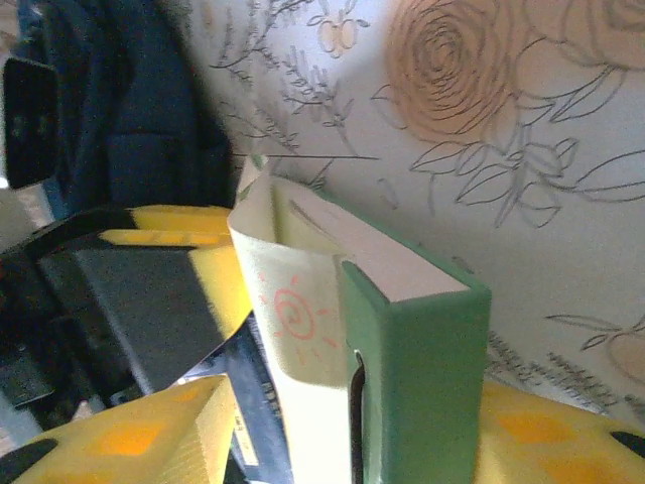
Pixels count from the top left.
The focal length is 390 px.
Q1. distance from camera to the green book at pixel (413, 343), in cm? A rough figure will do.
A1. 6 centimetres.

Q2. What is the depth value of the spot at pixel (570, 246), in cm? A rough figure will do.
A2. 8 centimetres.

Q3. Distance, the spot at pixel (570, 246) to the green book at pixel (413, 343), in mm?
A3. 47 millimetres.

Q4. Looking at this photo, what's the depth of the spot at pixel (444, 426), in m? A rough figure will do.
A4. 0.06 metres.

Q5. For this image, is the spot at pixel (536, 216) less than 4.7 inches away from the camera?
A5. Yep.

